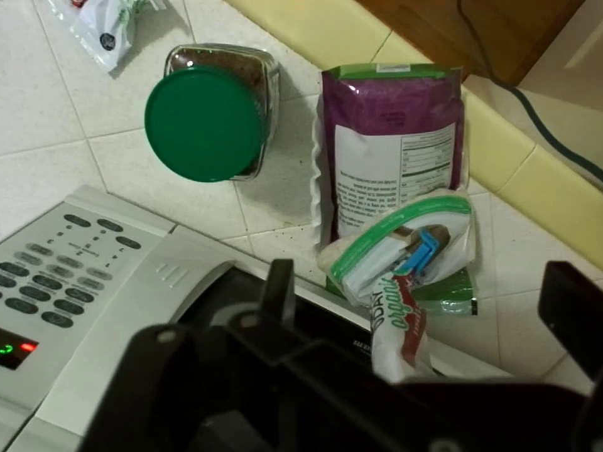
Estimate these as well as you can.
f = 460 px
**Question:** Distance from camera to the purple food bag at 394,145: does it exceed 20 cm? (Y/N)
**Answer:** Y.

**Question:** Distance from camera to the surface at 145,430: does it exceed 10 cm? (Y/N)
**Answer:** N.

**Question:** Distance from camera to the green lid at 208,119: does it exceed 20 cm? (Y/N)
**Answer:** Y.

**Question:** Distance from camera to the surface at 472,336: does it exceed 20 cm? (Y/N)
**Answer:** Y.

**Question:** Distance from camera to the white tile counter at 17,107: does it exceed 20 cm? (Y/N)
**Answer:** Y.

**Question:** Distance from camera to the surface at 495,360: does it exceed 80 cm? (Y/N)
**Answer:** N.

